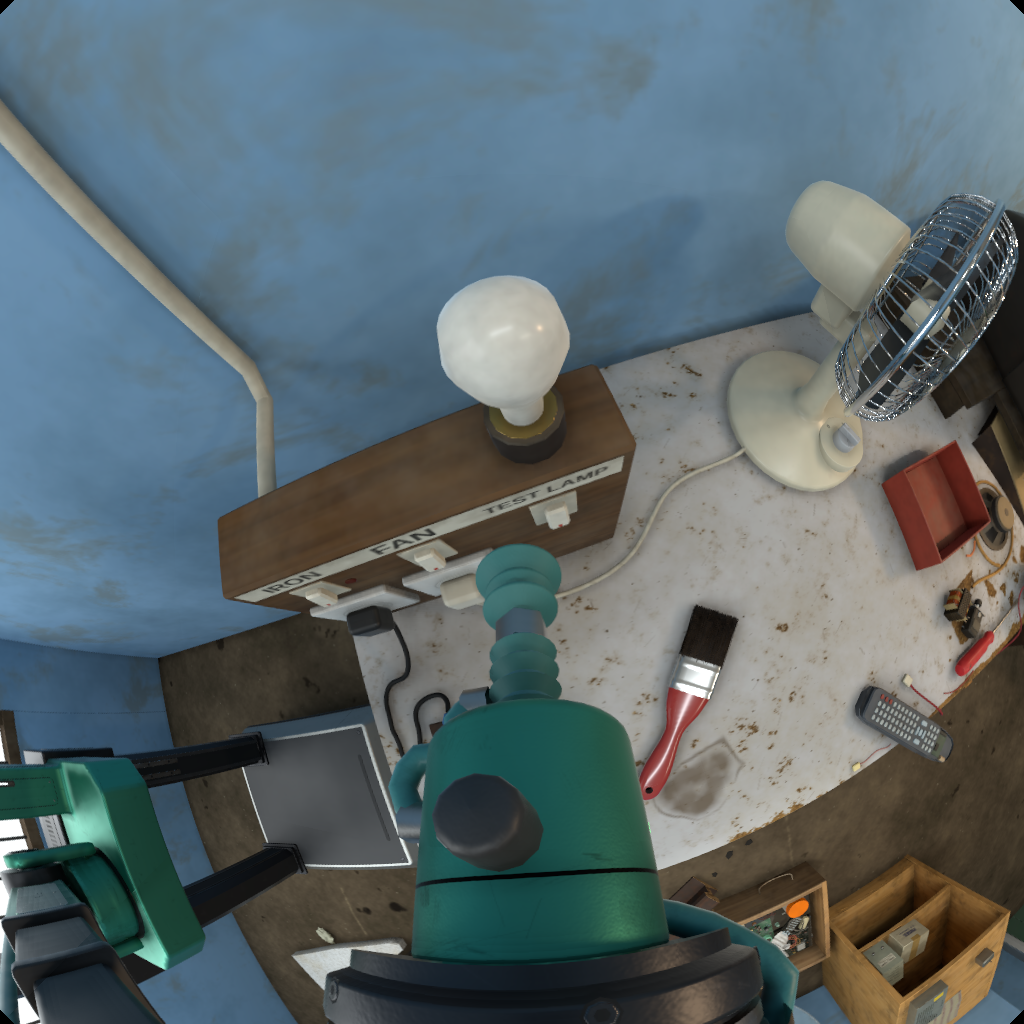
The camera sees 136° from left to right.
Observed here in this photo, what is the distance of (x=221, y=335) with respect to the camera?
11.92 inches

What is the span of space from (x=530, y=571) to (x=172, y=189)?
13.92 inches

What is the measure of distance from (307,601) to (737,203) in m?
0.59

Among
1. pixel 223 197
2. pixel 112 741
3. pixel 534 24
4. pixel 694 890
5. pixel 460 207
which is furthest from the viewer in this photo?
pixel 112 741

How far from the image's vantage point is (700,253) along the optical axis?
40.4 centimetres

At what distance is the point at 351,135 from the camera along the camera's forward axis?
20.4 centimetres

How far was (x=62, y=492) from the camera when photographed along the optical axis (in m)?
0.37

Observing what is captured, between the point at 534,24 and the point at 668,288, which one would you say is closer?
the point at 534,24

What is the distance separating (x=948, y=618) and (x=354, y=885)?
171.5cm

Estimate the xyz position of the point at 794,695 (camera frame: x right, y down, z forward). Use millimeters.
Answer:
(324, 210, 388)

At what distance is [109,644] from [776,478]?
75.89 inches

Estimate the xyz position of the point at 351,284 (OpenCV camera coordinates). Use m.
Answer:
(-0.145, -0.205, 0.332)

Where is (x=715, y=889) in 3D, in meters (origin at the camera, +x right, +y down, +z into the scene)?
(0.608, 1.128, 0.830)

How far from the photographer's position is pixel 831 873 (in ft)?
2.48

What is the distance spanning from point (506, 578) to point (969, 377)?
799 mm

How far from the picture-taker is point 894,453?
439 mm

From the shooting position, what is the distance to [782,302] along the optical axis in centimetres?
52.0

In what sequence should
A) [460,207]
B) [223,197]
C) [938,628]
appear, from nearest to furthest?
1. [223,197]
2. [460,207]
3. [938,628]

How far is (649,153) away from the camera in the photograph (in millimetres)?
272

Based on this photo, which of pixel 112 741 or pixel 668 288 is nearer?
pixel 668 288

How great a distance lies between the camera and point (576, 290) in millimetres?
426

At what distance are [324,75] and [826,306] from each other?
46.1 centimetres

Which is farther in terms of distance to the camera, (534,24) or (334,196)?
(334,196)
